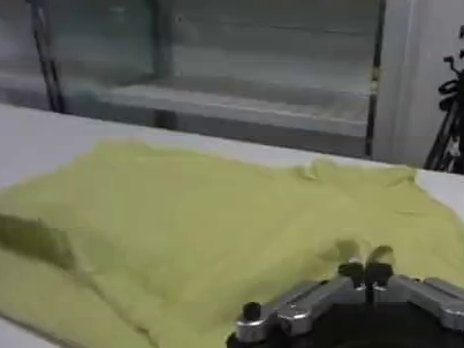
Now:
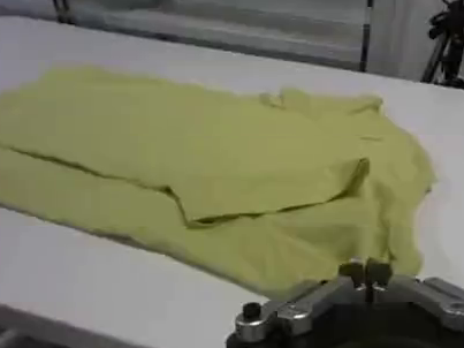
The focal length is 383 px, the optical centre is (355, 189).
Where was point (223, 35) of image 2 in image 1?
[220, 110]
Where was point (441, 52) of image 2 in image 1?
[453, 123]
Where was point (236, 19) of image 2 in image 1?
[236, 92]
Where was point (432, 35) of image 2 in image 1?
[442, 106]
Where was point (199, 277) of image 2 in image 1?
out of view
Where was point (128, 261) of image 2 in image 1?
out of view
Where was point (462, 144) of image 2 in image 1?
out of view
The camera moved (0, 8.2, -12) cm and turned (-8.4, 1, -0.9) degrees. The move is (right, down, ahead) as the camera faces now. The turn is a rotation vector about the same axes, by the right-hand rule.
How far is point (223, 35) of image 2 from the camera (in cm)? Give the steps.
Same point in image 1: (220, 110)
Lens distortion: small
Without the rotation = (220, 110) rotated by (8.4, -1, 0.9) degrees = (208, 46)
Disparity in x = 208 - 223 = -15 px
Pixels from centre = 208 - 355 = -147 px
Depth = (focal length * move right - pixels from centre * move ahead) / disparity = (383 * 0 - (-147) * (-12)) / (-15) = (0 - 1764) / (-15) = -1764 / (-15) = 117.6 cm
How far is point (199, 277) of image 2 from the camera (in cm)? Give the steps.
Same point in image 1: out of view, so can't triangulate
Depth ≈ 25.2 cm
